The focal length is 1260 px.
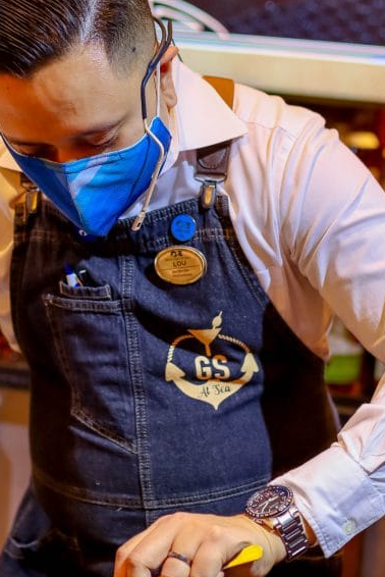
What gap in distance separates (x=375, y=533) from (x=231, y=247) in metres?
1.00

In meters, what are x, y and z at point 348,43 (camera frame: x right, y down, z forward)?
(0.32, -0.51, 2.59)

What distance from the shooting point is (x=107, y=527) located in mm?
1777

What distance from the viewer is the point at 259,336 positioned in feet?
5.68

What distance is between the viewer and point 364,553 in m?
2.52

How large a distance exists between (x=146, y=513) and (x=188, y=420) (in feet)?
0.47

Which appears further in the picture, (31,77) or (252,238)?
(252,238)

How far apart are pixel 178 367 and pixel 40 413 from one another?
0.84ft

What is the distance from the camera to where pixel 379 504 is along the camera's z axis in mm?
1496

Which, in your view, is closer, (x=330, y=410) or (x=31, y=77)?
(x=31, y=77)

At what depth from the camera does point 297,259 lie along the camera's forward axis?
5.51 feet

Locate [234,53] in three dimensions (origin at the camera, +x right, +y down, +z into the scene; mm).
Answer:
(90, -497, 2653)

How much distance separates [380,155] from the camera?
9.25 ft

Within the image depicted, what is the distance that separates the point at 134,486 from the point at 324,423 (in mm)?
294

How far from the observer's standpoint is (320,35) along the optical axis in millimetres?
2609

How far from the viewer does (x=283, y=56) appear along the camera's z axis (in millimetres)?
2627

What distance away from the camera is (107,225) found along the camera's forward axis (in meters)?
1.61

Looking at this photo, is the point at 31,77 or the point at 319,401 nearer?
the point at 31,77

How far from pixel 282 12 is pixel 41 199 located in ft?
3.50

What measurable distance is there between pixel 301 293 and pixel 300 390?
15 cm

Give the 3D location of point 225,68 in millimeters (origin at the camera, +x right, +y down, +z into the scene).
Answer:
(70, -467, 2665)
